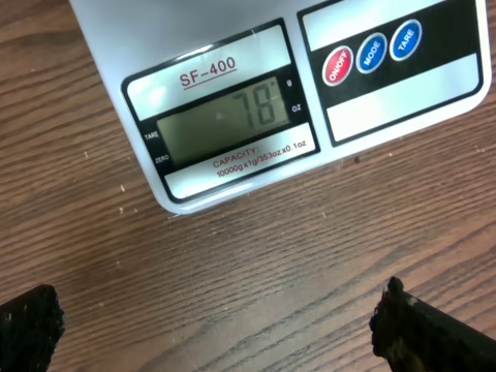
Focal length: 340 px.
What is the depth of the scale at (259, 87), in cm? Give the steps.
True size ≈ 15.2 cm
Edge pixels: (115, 106), (473, 106)
Size in the image = 473 - 115 = 358 px
Depth = focal length × true size / size in the image = 340 × 15.2 / 358 = 14.4 cm
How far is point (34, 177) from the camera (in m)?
0.158
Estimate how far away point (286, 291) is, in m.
0.173
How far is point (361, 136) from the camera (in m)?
0.144
